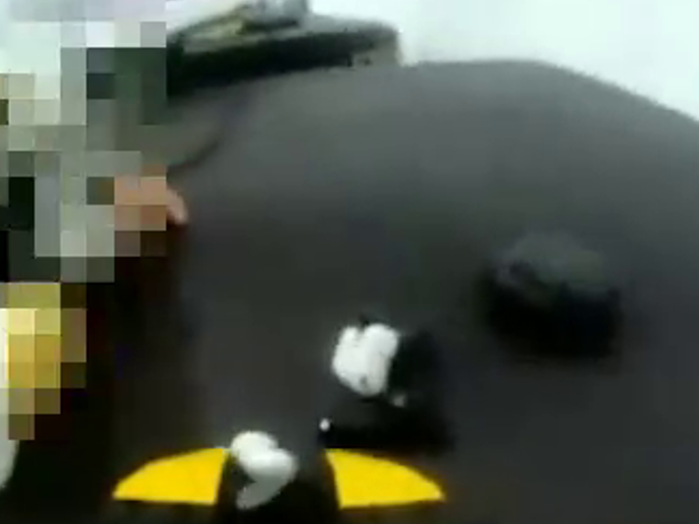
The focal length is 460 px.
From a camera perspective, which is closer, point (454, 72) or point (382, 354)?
point (382, 354)

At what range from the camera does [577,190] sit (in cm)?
26.3

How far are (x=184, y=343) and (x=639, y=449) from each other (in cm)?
16.8

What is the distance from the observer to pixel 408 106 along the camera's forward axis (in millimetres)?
440

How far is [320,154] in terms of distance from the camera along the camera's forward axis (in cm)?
33.4

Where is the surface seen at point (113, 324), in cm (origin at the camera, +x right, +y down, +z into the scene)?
(-10.2, 2.8, 17.8)

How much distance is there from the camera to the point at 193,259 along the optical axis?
22.0cm

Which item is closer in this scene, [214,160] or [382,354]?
[382,354]

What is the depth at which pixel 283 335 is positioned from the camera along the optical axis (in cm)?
17.1

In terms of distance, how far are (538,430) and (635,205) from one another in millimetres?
188

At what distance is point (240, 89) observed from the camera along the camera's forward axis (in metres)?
0.579

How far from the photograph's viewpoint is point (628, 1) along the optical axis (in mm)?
431

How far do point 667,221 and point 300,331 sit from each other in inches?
8.90

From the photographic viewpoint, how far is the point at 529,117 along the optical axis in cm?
39.7

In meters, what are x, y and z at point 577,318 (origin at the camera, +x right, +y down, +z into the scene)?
(0.084, 0.021, 0.153)

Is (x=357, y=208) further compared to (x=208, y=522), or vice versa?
(x=357, y=208)

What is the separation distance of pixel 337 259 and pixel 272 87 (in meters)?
0.445

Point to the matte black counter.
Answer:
(667, 371)
